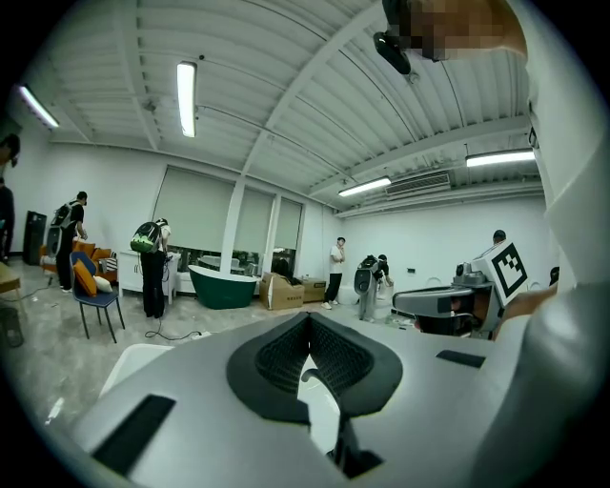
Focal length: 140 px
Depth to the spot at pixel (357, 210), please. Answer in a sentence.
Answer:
Along the camera's viewing axis, the spot at pixel (357, 210) is 12.0 feet out.
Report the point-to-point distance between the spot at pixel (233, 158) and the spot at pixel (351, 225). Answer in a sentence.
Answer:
The estimated distance from the spot at pixel (351, 225) to the spot at pixel (233, 158) is 11.6 feet.
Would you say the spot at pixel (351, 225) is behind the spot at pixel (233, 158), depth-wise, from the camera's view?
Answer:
Yes
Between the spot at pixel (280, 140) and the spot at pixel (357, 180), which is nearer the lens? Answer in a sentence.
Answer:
Of the two, the spot at pixel (357, 180) and the spot at pixel (280, 140), the one nearest the camera is the spot at pixel (280, 140).
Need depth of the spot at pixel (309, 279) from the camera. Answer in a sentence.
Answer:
Relative to the camera, the spot at pixel (309, 279) sits at a depth of 10.7 feet.
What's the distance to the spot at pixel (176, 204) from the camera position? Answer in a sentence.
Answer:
From the viewpoint of this photo, the spot at pixel (176, 204) is 7.3 feet away.
